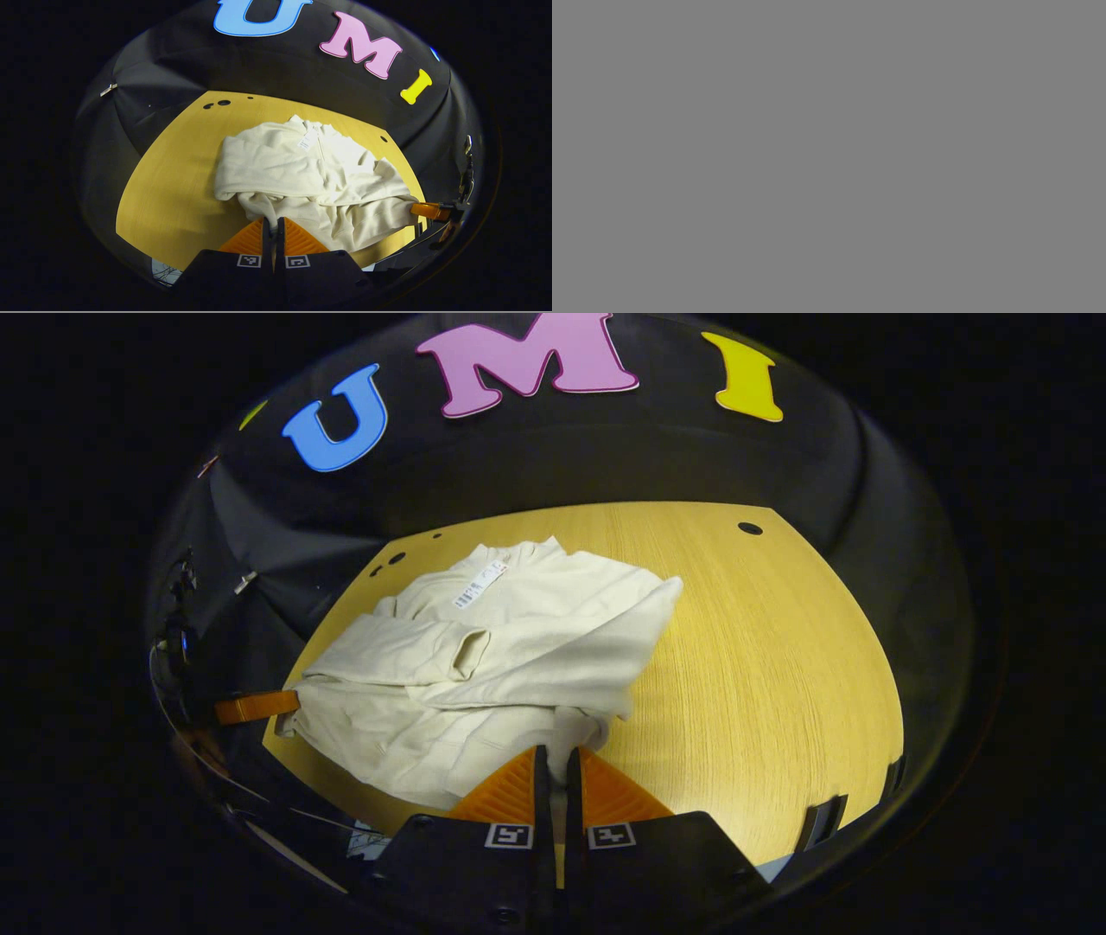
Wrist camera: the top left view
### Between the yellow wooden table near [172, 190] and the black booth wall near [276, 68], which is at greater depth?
black booth wall

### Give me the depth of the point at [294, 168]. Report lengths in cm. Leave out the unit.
32.4

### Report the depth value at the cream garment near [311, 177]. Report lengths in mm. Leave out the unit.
311

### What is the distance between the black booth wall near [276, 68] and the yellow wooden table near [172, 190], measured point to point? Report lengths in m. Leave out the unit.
0.570

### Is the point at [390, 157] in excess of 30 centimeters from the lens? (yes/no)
Yes.

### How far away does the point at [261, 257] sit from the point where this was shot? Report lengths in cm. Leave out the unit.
6.6

